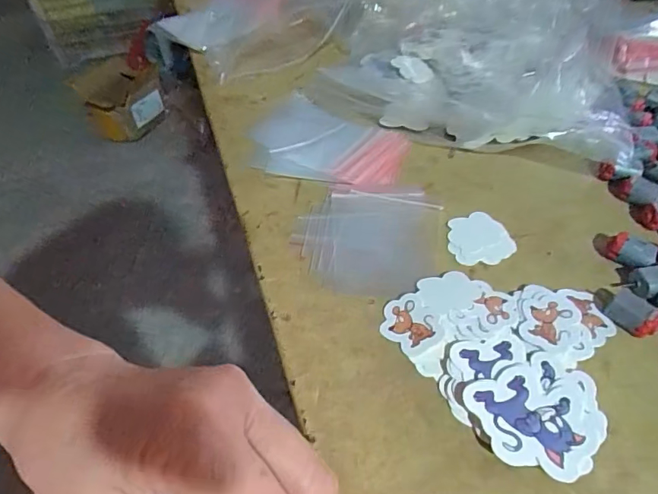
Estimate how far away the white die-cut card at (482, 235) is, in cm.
34.3
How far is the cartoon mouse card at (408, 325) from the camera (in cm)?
29.3
